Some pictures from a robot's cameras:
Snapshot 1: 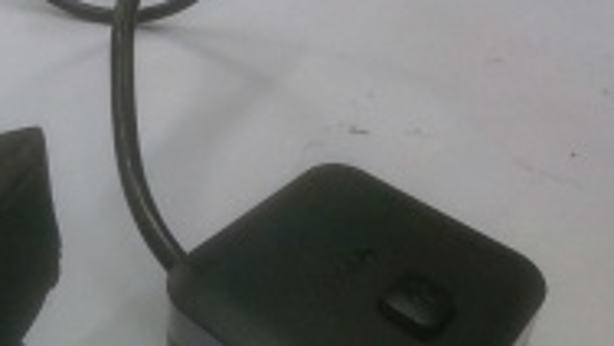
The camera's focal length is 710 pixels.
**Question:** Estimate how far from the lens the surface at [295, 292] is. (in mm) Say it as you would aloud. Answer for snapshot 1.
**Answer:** One hundred thirty-six millimetres

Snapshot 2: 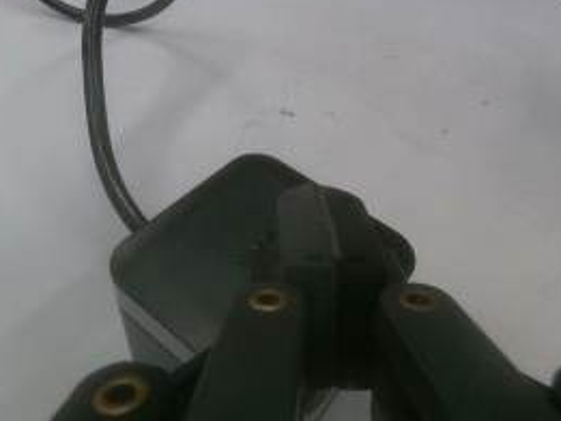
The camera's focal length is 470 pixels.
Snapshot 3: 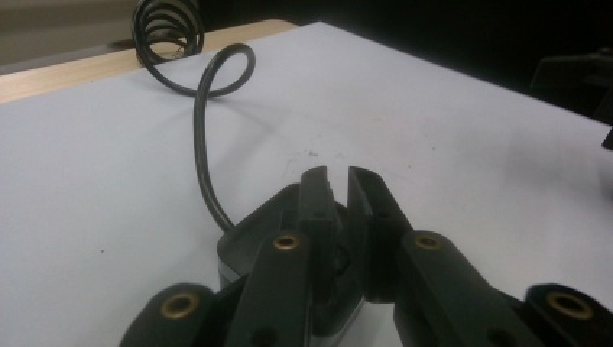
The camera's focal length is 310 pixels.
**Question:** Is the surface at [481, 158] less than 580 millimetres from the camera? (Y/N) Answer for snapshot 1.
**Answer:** Y

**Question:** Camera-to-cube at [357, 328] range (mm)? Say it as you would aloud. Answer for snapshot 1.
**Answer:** One hundred thirty-one millimetres

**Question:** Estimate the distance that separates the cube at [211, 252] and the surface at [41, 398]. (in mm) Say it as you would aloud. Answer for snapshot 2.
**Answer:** Seventy-eight millimetres

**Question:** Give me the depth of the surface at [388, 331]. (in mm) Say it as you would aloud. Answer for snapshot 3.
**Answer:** One hundred sixty-eight millimetres

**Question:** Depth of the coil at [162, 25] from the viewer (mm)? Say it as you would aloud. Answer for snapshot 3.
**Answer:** Three hundred ninety-six millimetres

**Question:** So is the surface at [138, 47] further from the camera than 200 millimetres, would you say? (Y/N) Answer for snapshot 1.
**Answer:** Y

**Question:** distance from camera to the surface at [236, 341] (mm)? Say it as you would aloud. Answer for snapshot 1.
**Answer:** One hundred twenty-seven millimetres

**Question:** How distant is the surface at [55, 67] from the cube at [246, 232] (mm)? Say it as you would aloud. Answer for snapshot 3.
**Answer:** Three hundred seventy-nine millimetres

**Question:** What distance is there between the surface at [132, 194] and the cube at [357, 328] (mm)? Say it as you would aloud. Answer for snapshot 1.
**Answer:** Ninety millimetres

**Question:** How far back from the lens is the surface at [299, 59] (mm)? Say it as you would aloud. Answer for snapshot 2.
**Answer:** Two hundred eighty-seven millimetres

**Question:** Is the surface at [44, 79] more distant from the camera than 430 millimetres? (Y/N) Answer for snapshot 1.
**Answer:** N

